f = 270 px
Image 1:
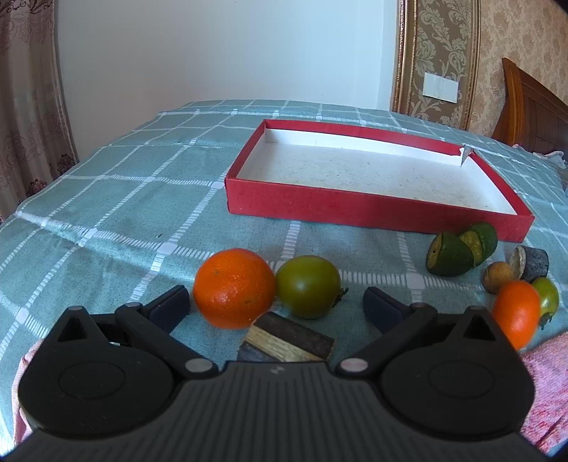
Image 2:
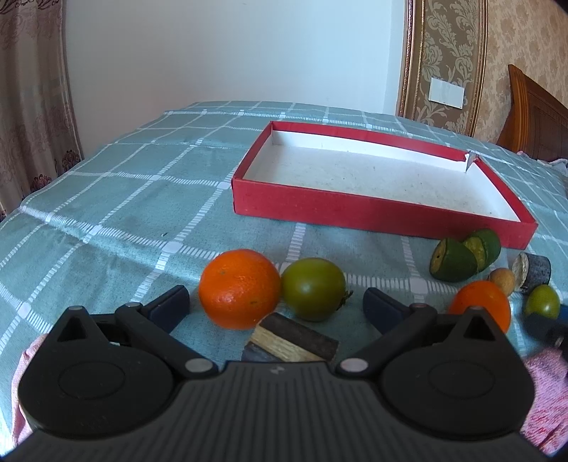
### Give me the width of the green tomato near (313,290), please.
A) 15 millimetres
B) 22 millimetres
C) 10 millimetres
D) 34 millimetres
D) 34 millimetres

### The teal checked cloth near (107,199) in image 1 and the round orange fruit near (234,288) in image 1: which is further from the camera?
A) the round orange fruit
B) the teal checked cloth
B) the teal checked cloth

